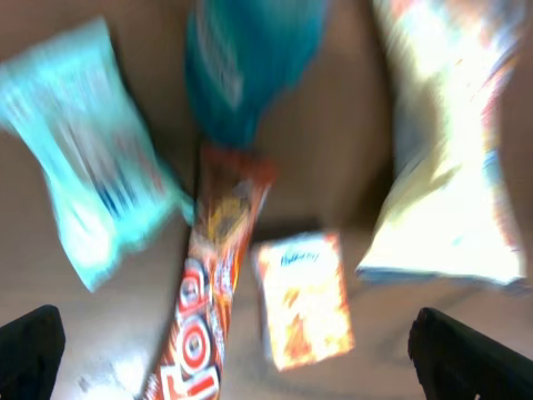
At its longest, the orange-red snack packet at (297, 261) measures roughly 3.0 inches.
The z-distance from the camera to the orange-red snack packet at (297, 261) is 8.5 inches.
